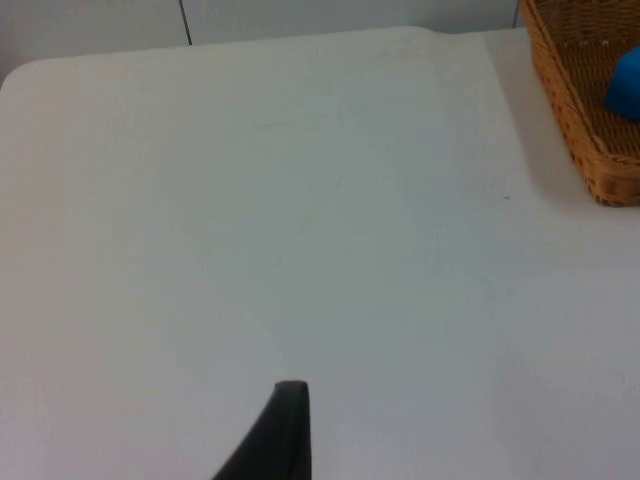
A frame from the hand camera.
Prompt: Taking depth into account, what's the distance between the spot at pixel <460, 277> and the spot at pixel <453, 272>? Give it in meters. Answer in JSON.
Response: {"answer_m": 0.007}

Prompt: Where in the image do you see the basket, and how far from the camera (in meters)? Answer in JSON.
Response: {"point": [585, 131], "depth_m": 0.510}

